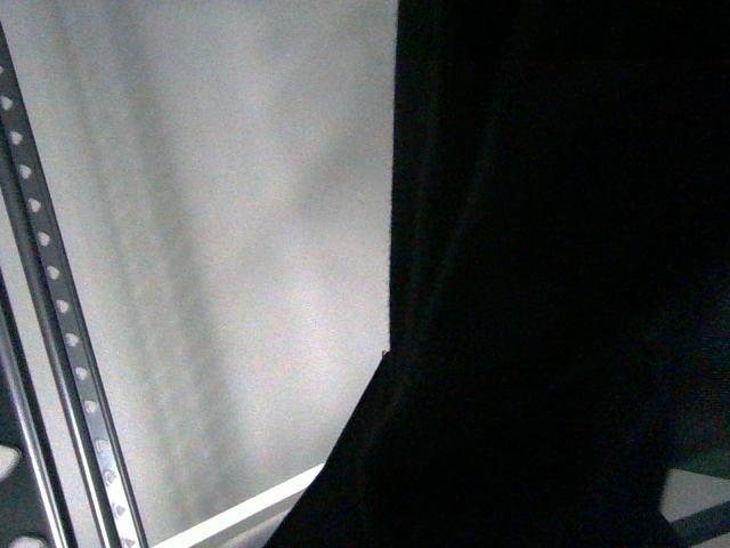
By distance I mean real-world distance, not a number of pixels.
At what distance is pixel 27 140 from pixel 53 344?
34.1 cm

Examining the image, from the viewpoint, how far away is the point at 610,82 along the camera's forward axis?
0.244ft

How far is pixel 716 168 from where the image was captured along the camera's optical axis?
0.250 feet

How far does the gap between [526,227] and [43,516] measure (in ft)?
1.15

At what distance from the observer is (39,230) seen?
741mm

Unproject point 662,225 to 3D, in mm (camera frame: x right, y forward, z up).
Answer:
(53, 81, 10)

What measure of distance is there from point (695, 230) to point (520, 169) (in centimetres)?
3.3

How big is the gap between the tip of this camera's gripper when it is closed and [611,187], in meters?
0.05

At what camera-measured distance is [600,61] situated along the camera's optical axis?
7.4 centimetres

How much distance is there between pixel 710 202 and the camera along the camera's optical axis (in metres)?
0.08

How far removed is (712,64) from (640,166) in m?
0.02

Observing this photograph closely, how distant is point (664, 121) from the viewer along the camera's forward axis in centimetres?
7.5

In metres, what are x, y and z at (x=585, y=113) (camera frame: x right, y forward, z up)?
(0.037, 0.076, 0.028)

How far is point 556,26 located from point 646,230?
3.8cm

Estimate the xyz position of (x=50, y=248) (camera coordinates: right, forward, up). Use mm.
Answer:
(-515, 740, 53)

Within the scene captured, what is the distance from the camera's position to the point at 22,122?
0.75 meters

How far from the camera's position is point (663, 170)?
7.8 cm

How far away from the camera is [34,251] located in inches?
28.55
